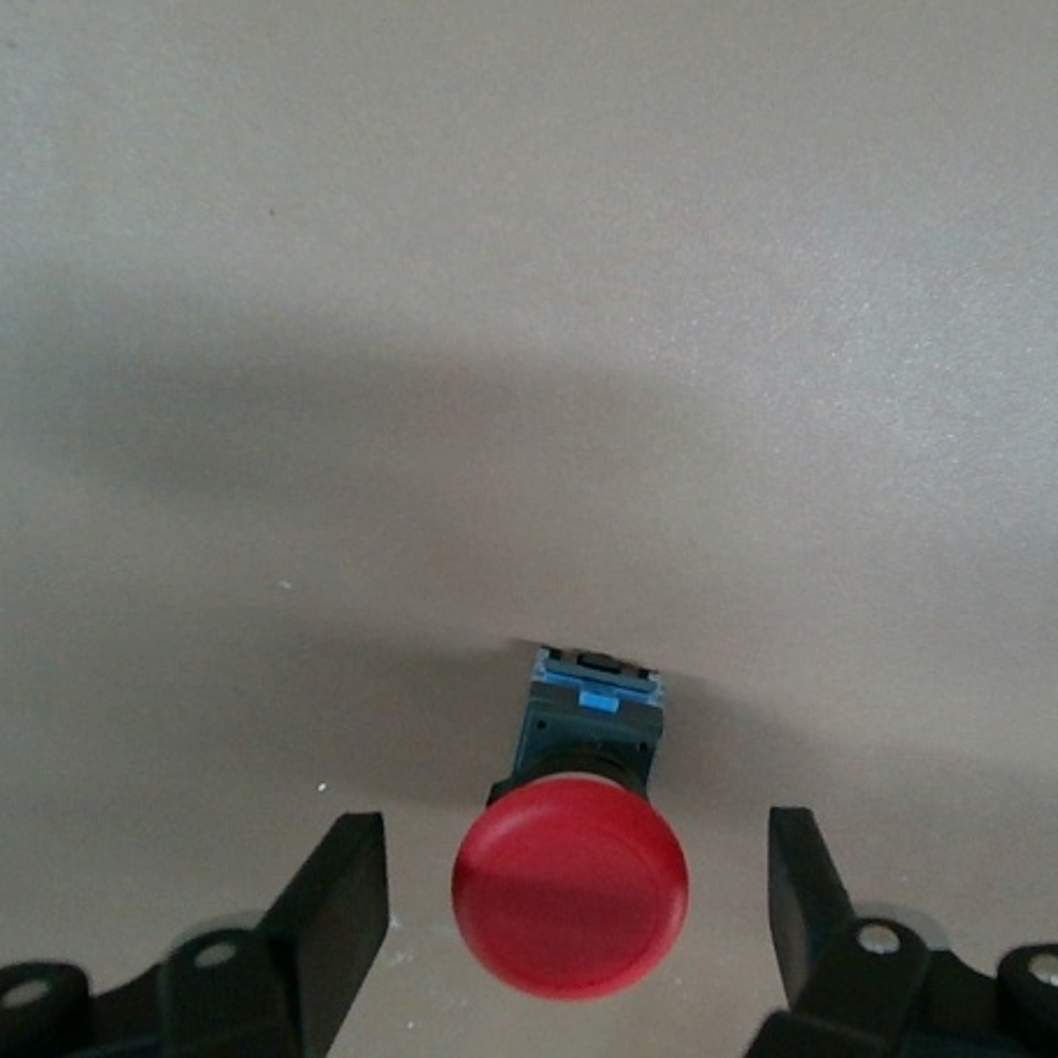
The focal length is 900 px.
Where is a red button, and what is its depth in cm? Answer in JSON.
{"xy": [568, 873], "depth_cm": 14.1}
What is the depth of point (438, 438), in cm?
20.6
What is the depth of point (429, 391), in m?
0.204
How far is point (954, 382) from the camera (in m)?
0.207
